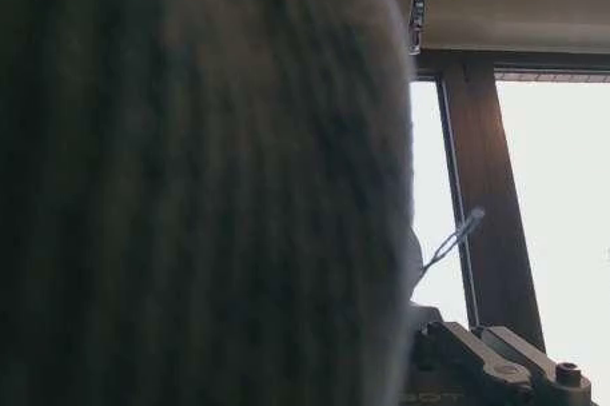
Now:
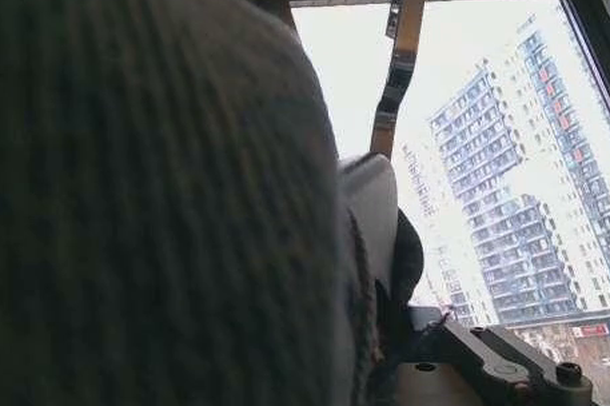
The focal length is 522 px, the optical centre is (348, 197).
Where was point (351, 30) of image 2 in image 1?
[557, 106]
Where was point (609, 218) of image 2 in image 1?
out of view
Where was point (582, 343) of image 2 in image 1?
out of view
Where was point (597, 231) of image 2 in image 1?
out of view
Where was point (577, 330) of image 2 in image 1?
out of view
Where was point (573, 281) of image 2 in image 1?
out of view
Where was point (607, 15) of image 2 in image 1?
out of view
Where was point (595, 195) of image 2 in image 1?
out of view
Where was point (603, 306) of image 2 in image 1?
out of view
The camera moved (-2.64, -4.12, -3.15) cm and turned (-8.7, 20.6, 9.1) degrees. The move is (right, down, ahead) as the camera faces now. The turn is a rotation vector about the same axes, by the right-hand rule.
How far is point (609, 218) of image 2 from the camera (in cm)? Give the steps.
Same point in image 1: out of view, so can't triangulate
Depth ≈ 178.6 cm
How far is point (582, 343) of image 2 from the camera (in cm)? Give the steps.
Same point in image 1: out of view, so can't triangulate
Depth ≈ 162.7 cm
